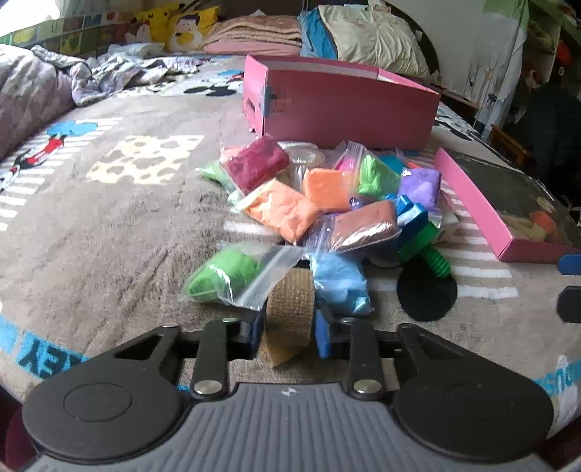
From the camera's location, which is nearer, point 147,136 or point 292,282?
point 292,282

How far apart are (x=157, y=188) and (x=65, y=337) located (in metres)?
0.179

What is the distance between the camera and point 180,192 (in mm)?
261

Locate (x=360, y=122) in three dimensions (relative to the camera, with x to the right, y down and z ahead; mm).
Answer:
(100, -166, 345)

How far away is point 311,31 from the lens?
1.086 meters

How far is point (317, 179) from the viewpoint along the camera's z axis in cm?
24.4

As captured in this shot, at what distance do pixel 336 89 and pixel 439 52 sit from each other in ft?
6.404

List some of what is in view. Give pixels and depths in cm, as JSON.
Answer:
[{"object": "light blue bag", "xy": [341, 283], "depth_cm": 18.4}, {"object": "green bag", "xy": [225, 272], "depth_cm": 17.6}]

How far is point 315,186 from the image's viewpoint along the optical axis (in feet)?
0.800

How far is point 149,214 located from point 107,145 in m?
0.222

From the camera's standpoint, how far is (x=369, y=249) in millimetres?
214

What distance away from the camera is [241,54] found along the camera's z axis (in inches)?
45.48

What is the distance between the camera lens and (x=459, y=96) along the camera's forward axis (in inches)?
55.20

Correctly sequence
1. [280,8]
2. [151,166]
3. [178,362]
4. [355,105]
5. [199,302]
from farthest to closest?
1. [280,8]
2. [355,105]
3. [151,166]
4. [199,302]
5. [178,362]

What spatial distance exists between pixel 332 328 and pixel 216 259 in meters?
0.111

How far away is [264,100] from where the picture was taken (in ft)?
0.988

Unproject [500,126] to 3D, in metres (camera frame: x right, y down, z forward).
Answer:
(1.451, -0.790, 1.302)

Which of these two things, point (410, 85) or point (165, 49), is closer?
point (410, 85)
